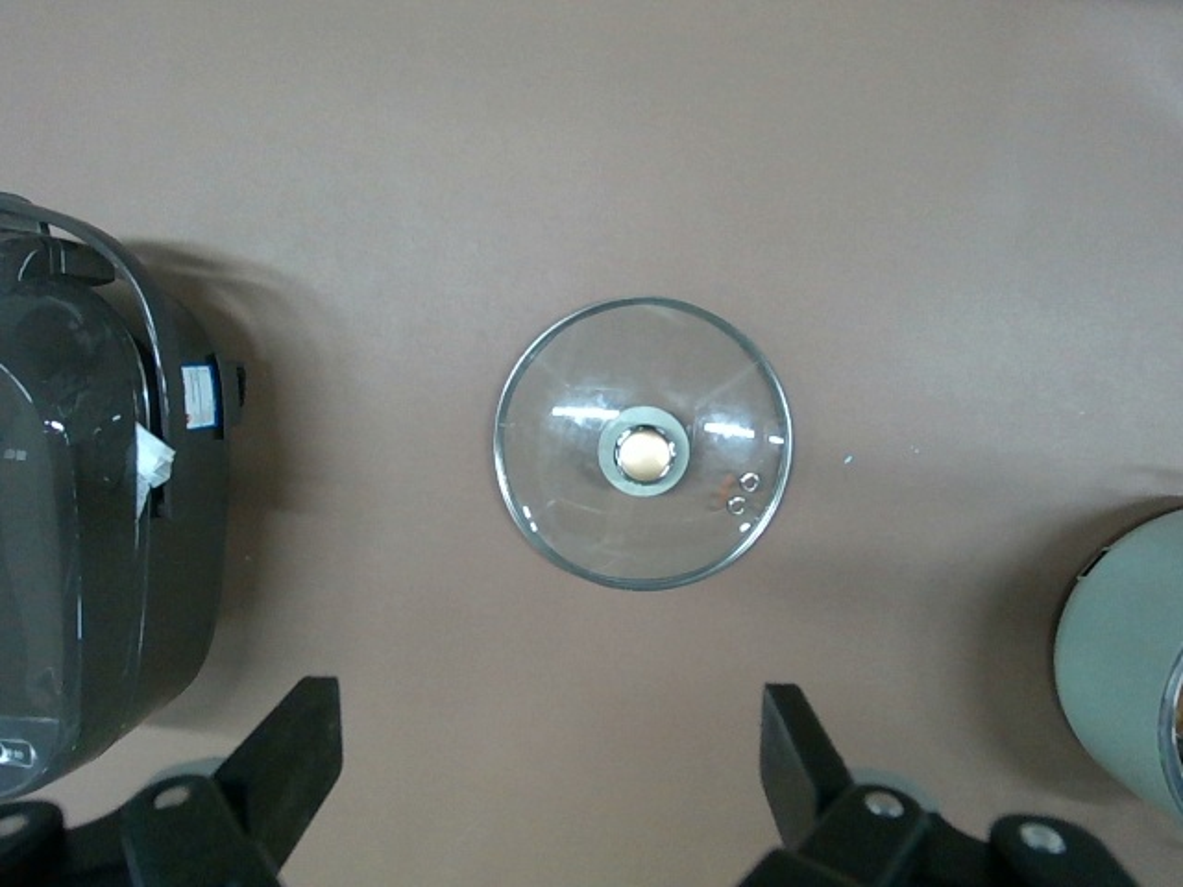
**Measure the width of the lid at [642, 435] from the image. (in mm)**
242 millimetres

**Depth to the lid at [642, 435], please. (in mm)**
526 millimetres

